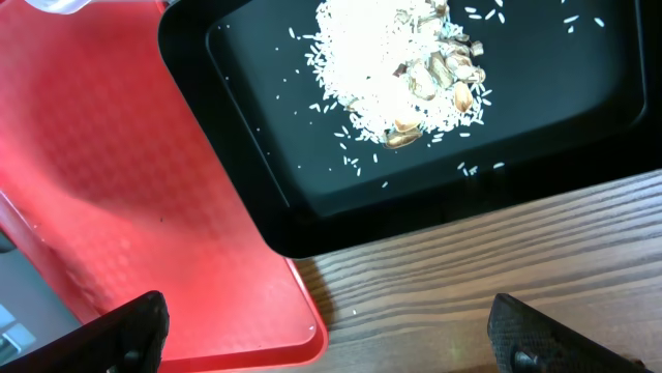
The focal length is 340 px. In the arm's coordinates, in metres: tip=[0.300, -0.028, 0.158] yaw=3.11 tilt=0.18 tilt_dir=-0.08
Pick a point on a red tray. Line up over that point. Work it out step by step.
Red tray: pixel (127, 223)
Where the gripper would land: (369, 142)
Offset right in the picture ≈ -0.231 m
Offset up in the picture ≈ -0.098 m
Picture right, in the arm's axes = (cos(yaw), sin(yaw)) = (cos(3.11), sin(3.11)) = (-1.000, 0.032)
Picture up, in the arm's axes = (-sin(yaw), cos(yaw)) = (-0.032, -1.000)
Move = offset right × picture right + offset up × picture up = -0.231 × (-1.000, 0.032) + (-0.098) × (-0.032, -1.000) = (0.234, 0.091) m
Target = tip + move = (0.300, -0.028) + (0.234, 0.091) = (0.534, 0.063) m
Length of the move = √(0.234² + 0.091²) = 0.251 m
Lined up already (within 0.02 m)? 0.251 ≥ 0.02, so no
